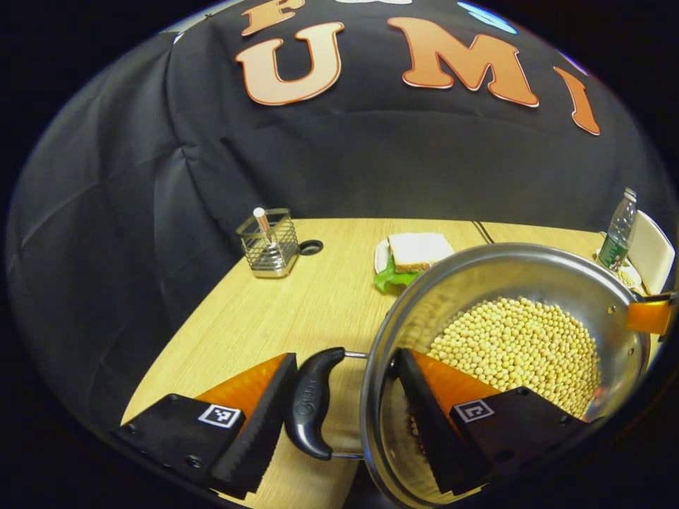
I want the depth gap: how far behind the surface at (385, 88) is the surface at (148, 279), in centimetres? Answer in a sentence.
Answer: Measured from the camera, the surface at (148, 279) sits behind the surface at (385, 88) by 6.4 cm.
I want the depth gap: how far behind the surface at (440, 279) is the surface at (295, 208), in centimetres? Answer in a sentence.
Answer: Measured from the camera, the surface at (295, 208) sits behind the surface at (440, 279) by 46.2 cm.
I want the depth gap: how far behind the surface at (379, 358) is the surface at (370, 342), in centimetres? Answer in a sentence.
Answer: Measured from the camera, the surface at (370, 342) sits behind the surface at (379, 358) by 13.6 cm.
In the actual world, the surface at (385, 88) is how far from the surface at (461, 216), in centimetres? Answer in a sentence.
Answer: The segment joining the surface at (385, 88) and the surface at (461, 216) has a length of 40.1 cm.
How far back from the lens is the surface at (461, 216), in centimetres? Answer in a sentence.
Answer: The photo places the surface at (461, 216) at a depth of 50.8 cm.
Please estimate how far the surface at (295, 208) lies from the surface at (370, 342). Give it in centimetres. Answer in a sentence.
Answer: The surface at (370, 342) lies at a distance from the surface at (295, 208) of about 48.5 cm.
